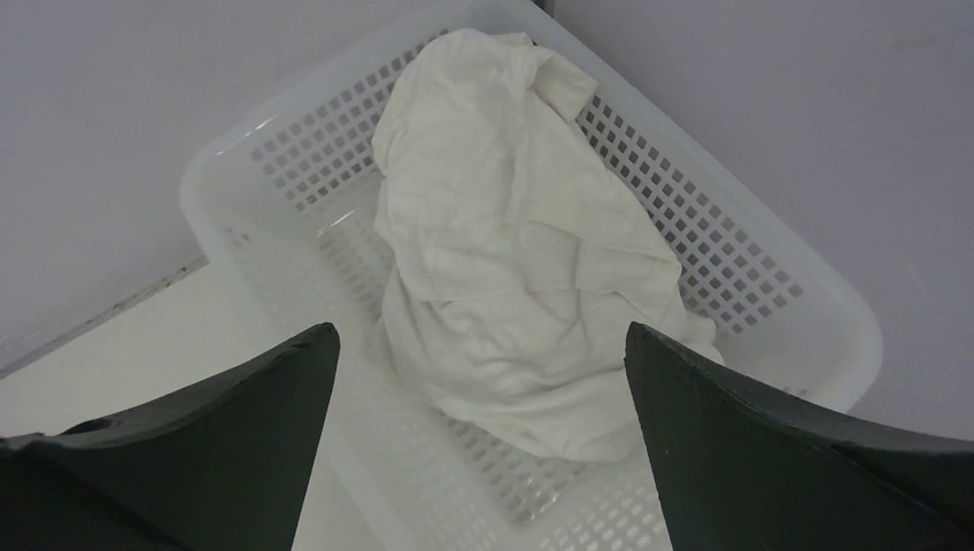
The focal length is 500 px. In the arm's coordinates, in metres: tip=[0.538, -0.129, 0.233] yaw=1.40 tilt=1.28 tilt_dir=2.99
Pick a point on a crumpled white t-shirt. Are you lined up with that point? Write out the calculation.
Crumpled white t-shirt: at (517, 241)
Where the gripper would land if it went straight down: (501, 415)
Error right in the picture ≈ 0.013 m
Error up in the picture ≈ 0.116 m
Picture right, in the arm's axes = (cos(yaw), sin(yaw)) = (cos(1.40), sin(1.40)) = (0.170, 0.985)
Picture up, in the arm's axes = (-sin(yaw), cos(yaw)) = (-0.985, 0.170)
Move = error right · picture right + error up · picture up = 0.013 · (0.170, 0.985) + 0.116 · (-0.985, 0.170) = (-0.112, 0.033) m
New position = tip + move = (0.538, -0.129) + (-0.112, 0.033) = (0.426, -0.096) m
Length of the move = √((-0.112)² + 0.033²) = 0.117 m
Lined up (within 0.02 m)? 0.117 ≥ 0.02, so no
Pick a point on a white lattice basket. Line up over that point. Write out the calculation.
White lattice basket: at (735, 264)
Where the gripper would land if it went straight down: (501, 415)
Error right in the picture ≈ 0.146 m
Error up in the picture ≈ 0.080 m
Picture right, in the arm's axes = (cos(yaw), sin(yaw)) = (cos(1.40), sin(1.40)) = (0.170, 0.985)
Picture up, in the arm's axes = (-sin(yaw), cos(yaw)) = (-0.985, 0.170)
Move = error right · picture right + error up · picture up = 0.146 · (0.170, 0.985) + 0.080 · (-0.985, 0.170) = (-0.054, 0.157) m
New position = tip + move = (0.538, -0.129) + (-0.054, 0.157) = (0.484, 0.028) m
Length of the move = √((-0.054)² + 0.157²) = 0.166 m
Lined up before the move (within 0.02 m)? 0.166 ≥ 0.02, so no
